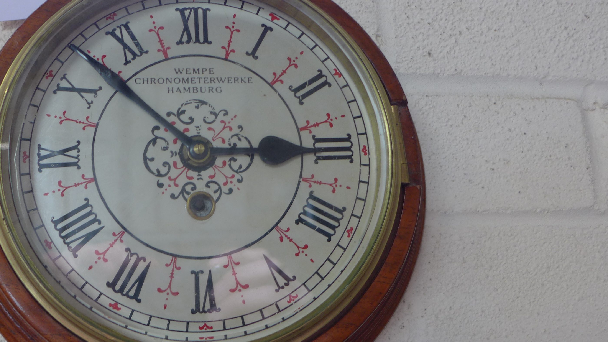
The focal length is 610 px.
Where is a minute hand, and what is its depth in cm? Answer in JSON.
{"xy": [130, 94], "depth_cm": 31.6}
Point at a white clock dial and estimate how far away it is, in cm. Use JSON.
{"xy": [177, 201], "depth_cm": 30.8}
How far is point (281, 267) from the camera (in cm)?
30.4
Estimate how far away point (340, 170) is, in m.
0.318
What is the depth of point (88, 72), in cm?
31.6
